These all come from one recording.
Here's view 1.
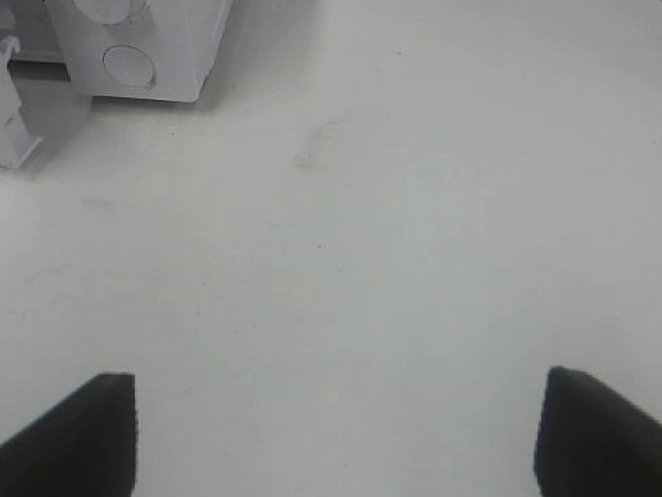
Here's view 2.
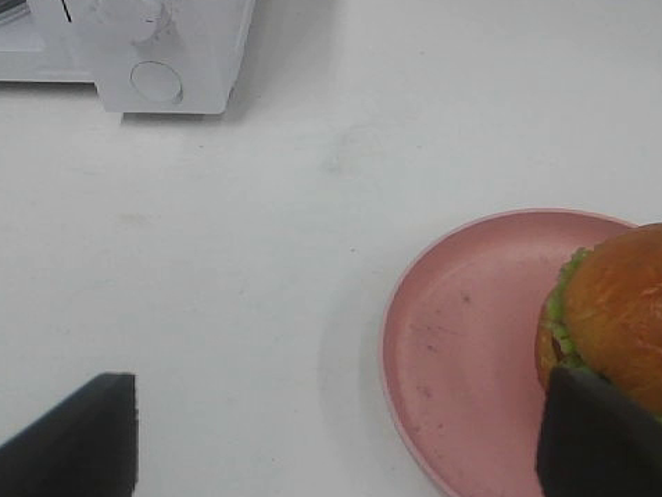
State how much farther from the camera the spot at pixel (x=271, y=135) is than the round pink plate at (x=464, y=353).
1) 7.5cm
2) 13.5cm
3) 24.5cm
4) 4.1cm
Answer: 2
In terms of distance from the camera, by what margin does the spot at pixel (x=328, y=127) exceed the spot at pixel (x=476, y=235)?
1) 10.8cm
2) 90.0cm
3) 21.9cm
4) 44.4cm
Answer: 1
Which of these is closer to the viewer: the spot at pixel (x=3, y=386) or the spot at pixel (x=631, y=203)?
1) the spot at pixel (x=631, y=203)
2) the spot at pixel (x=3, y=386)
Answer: 2
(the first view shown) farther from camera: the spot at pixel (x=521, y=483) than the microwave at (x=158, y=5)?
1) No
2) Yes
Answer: 1
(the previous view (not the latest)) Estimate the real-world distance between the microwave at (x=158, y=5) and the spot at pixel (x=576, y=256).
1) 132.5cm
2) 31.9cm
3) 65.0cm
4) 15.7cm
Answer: 2
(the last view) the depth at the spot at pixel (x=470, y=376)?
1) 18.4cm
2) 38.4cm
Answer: 2
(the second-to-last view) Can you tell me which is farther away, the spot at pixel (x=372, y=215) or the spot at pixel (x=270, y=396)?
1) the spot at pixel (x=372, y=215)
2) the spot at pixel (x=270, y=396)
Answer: 1
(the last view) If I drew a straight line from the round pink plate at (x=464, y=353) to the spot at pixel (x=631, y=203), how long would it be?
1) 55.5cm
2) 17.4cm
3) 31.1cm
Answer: 2
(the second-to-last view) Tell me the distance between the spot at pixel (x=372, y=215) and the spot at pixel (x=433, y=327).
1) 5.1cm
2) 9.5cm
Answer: 2
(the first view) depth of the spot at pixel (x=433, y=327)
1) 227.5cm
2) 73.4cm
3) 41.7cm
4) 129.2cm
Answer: 3
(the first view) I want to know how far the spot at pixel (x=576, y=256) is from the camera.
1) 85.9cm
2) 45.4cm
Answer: 2
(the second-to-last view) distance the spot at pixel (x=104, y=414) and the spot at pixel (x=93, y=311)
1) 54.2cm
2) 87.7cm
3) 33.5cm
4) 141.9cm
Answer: 3
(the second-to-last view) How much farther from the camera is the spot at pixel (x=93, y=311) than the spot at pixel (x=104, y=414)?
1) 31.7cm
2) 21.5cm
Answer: 1
